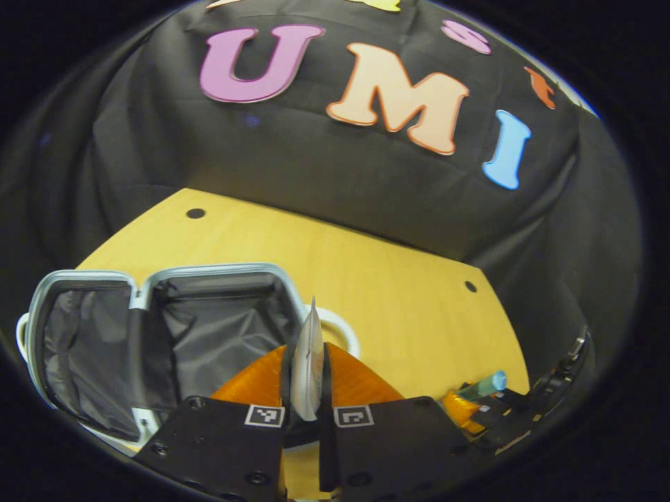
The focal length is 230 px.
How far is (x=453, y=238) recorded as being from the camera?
0.638 meters

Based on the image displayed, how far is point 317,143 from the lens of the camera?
0.464 meters

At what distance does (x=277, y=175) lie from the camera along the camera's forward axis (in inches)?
20.91

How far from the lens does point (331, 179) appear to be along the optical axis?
1.743 feet

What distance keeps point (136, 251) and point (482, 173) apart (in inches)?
34.12

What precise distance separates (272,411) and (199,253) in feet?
1.382

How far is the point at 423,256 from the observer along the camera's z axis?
663 millimetres

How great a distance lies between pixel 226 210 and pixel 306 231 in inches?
9.18

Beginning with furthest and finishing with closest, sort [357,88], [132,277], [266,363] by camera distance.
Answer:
1. [357,88]
2. [132,277]
3. [266,363]

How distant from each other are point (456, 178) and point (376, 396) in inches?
23.54

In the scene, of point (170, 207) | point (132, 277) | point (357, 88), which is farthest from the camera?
point (170, 207)

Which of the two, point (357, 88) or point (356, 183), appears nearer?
point (357, 88)

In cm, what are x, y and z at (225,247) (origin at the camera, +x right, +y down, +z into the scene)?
(-23.0, -1.0, 42.9)

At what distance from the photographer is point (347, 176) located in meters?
0.522

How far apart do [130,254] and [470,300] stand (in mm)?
856

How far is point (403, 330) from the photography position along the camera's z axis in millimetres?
391

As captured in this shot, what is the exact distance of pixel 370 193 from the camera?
0.553 metres

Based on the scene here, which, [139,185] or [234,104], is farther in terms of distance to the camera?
[139,185]

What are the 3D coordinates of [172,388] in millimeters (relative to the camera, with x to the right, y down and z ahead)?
(-198, 199, 172)

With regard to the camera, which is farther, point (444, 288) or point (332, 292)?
point (444, 288)

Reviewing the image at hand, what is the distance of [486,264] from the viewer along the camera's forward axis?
67.0 cm

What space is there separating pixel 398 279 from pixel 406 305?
8.8 cm

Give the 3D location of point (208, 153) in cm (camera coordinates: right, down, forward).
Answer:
(-33.5, -30.9, 48.2)
